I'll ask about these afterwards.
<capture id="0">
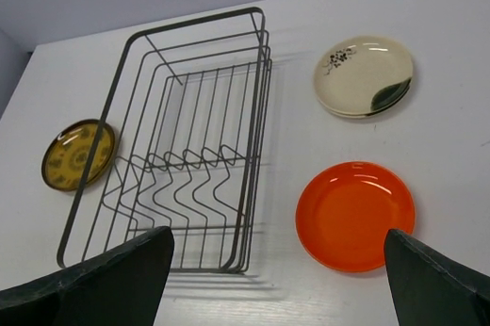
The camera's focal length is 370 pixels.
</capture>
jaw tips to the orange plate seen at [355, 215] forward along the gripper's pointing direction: 207 mm.
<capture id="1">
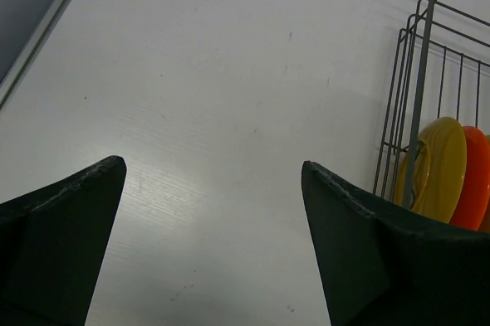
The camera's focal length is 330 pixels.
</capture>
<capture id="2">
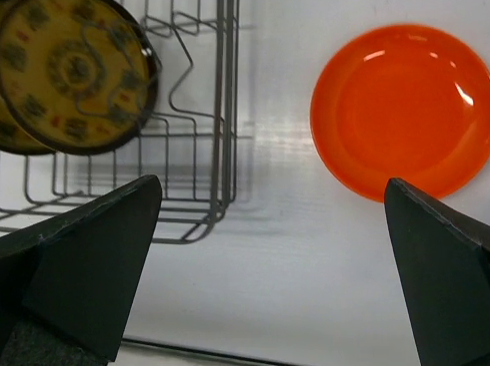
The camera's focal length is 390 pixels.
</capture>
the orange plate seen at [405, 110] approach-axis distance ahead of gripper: 150 mm.
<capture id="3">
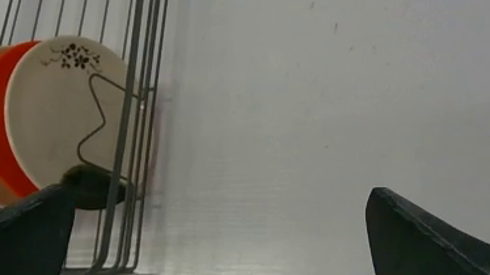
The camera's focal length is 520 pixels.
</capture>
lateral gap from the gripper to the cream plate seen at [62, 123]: 138 mm left.
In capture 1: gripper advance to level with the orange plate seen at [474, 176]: 76 mm.
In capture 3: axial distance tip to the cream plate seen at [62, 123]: 193 mm.
